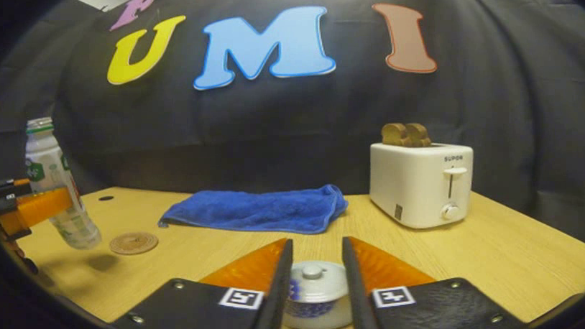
> Report the depth value at the coaster at (134, 243). Report lengths in centimeters. Tell me briefly.
Maybe 26.0 cm.
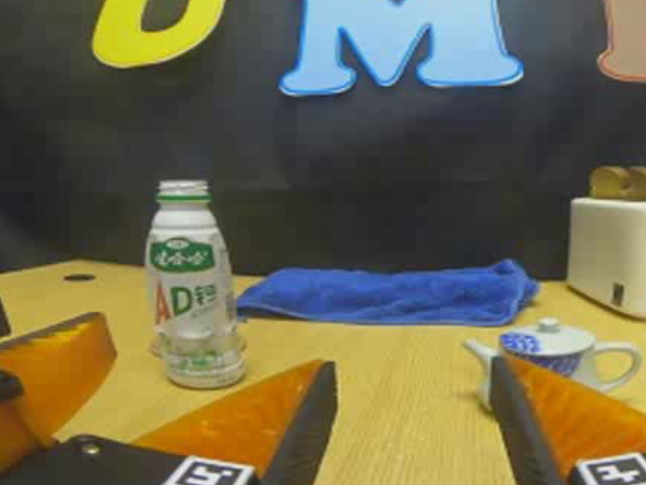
> Report the depth value at the bottle at (191, 276). Report lengths in centimeters. Tell me briefly.
Maybe 29.7 cm.
